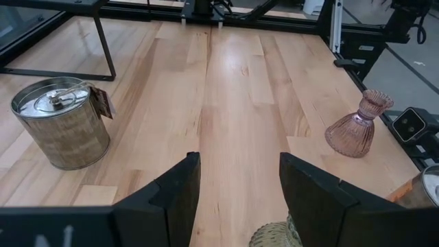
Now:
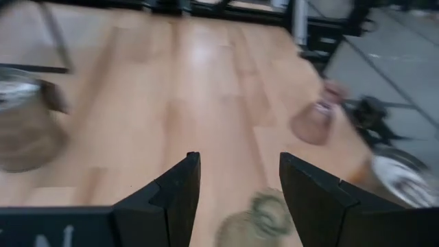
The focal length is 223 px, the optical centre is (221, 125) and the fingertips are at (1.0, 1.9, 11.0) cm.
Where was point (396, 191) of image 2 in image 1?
out of view
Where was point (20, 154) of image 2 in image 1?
[72, 154]
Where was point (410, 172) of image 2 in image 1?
out of view
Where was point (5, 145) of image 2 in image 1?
[60, 145]
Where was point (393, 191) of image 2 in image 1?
out of view
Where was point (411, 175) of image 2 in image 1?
out of view
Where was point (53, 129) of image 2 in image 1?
[101, 132]
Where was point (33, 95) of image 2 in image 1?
[84, 101]
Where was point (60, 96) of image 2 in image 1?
[107, 102]
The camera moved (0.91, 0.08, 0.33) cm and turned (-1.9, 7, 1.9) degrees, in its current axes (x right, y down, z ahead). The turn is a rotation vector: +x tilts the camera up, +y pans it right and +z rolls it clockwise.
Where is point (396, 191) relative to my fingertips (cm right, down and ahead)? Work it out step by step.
Same point in image 1: out of view, so can't triangulate
Depth ≈ 21.0 cm
Right of the camera ≈ 16.8 cm
Down from the camera ≈ 6.2 cm
From the fingertips = (right, down, depth) - fingertips = (16.8, 6.2, 21.0) - (1.0, 1.9, 11.0) = (15.8, 4.3, 10.0) cm
Between the fingers? no
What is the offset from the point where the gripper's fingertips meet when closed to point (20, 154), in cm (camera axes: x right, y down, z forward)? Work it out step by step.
Same point in image 1: (72, 154)
Lens distortion: small
Corrected for the turn = (72, 154) rotated by (1.9, -7, -1.9) degrees = (31, 155)
Disparity in x = 31 - 20 = 11 px
Pixels from centre = 31 - 221 = -190 px
Depth = (focal length × move right - pixels from centre × move ahead) / disparity = (223 × 0.91 - (-190) × 0.33) / 11 = (202.93 - (-62.7)) / 11 = 265.63 / 11 = 24.1 cm
Right of the camera ≈ -22.0 cm
Down from the camera ≈ 3.2 cm
From the fingertips = (right, down, depth) - fingertips = (-22.0, 3.2, 24.1) - (1.0, 1.9, 11.0) = (-23.0, 1.3, 13.1) cm
Between the fingers? no
